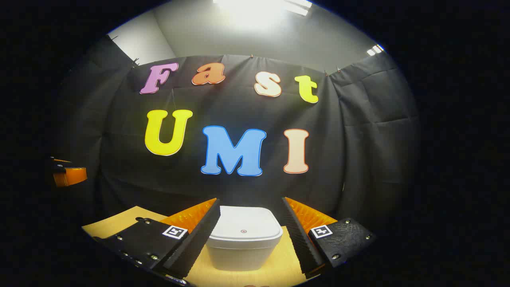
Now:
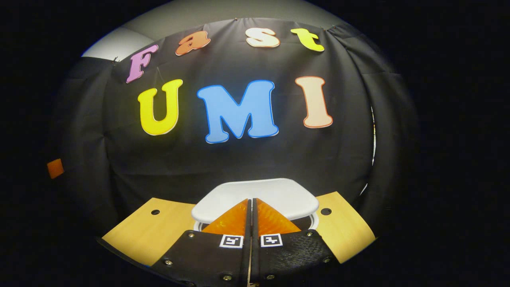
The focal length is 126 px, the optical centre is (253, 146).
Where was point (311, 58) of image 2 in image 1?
[304, 110]
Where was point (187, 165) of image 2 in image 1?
[179, 187]
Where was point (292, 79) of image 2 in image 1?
[282, 130]
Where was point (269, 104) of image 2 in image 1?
[259, 150]
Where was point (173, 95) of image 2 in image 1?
[181, 124]
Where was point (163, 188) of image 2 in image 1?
[148, 200]
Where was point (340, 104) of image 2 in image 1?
[318, 154]
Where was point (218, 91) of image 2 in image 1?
[220, 132]
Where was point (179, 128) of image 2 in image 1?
[179, 153]
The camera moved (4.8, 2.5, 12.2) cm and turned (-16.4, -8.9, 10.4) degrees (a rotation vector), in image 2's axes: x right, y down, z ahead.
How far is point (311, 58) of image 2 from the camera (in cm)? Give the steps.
Same point in image 1: (304, 110)
Lens distortion: too large to triangulate
Depth by eye ≈ 46.6 cm
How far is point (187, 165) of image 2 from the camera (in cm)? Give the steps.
Same point in image 1: (179, 187)
Lens distortion: too large to triangulate
Depth by eye ≈ 52.5 cm
